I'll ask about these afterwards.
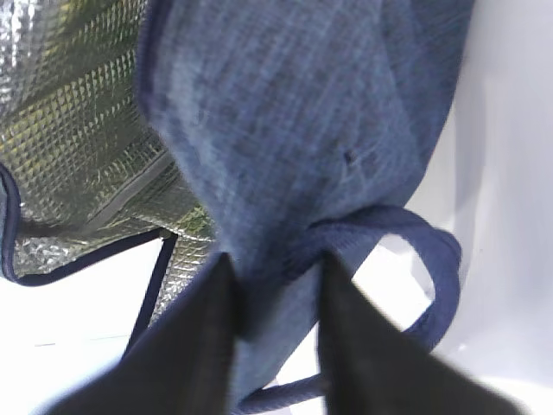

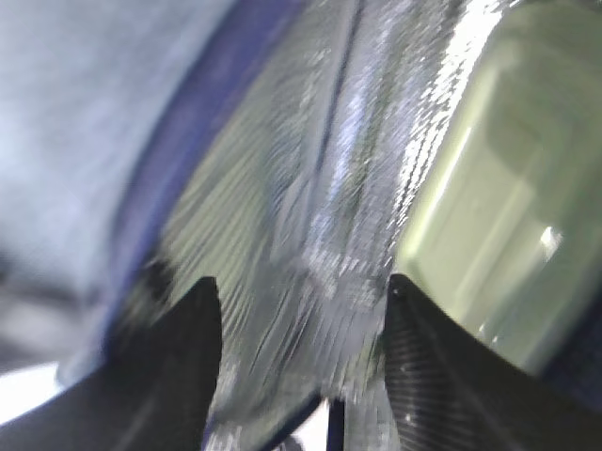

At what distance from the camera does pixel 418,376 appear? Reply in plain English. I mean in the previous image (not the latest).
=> Roughly 0.074 m from the viewpoint.
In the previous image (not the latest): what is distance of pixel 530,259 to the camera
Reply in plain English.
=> It's 0.168 m away.
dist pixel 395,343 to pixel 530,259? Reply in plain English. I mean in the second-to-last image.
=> Around 0.114 m, point to point.
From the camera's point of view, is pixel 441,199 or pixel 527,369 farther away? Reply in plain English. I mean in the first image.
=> The more distant is pixel 441,199.
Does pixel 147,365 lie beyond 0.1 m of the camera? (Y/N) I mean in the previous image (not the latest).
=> N
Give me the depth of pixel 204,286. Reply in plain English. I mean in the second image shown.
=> It's about 0.111 m away.
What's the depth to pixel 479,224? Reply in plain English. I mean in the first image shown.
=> Depth: 0.189 m.
